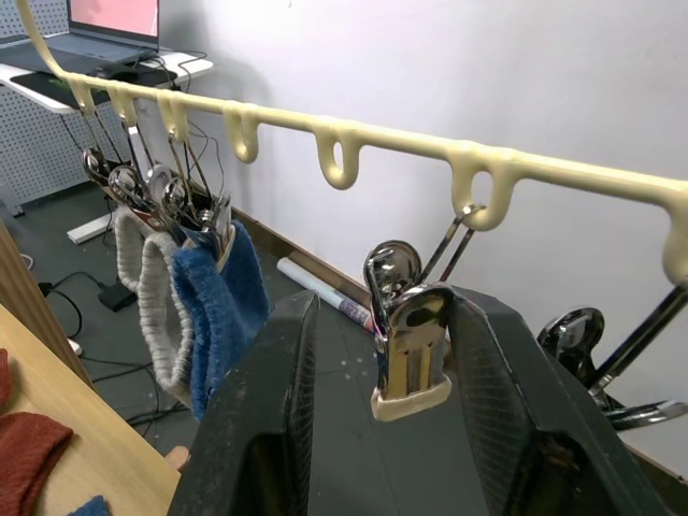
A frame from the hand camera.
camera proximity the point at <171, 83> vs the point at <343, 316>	the point at <171, 83>
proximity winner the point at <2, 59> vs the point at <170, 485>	the point at <170, 485>
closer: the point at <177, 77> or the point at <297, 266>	the point at <177, 77>
